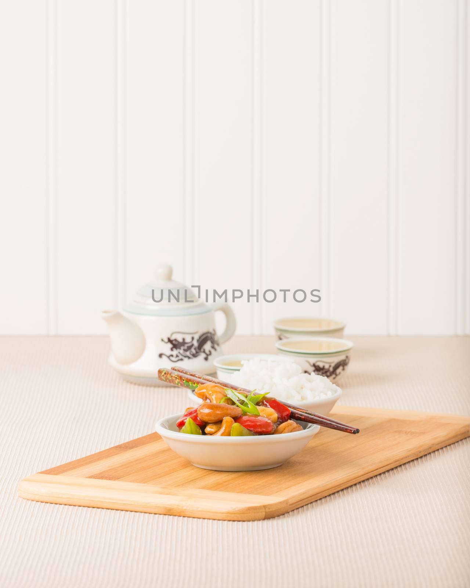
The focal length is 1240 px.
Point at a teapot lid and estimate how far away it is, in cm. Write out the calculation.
Location: (166, 297)
Edges: (134, 295), (210, 308)
Apparent size = √((210 − 134)² + (308 − 295)²) = 77 px
Physical size ≈ 7.9 cm
Distance = focal length × physical size ÷ apparent size = 1240 × 7.9 ÷ 77 = 127.2 cm
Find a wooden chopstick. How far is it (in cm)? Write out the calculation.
Location: (198, 380)
Edges: (158, 372), (357, 431)
Apparent size = √((357 − 158)² + (431 − 372)²) = 208 px
Physical size ≈ 17.5 cm
Distance = focal length × physical size ÷ apparent size = 1240 × 17.5 ÷ 208 = 104.3 cm
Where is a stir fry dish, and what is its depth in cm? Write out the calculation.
Location: (235, 414)
Edges: (184, 411), (301, 427)
Apparent size = √((301 − 184)² + (427 − 411)²) = 118 px
Physical size ≈ 8.8 cm
Distance = focal length × physical size ÷ apparent size = 1240 × 8.8 ÷ 118 = 92.5 cm
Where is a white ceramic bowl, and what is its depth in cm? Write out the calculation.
Location: (234, 447)
Edges: (166, 443), (301, 450)
Apparent size = √((301 − 166)² + (450 − 443)²) = 135 px
Physical size ≈ 10.0 cm
Distance = focal length × physical size ÷ apparent size = 1240 × 10.0 ÷ 135 = 91.9 cm
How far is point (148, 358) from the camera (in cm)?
126.0
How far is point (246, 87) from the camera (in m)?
1.639
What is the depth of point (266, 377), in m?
1.051
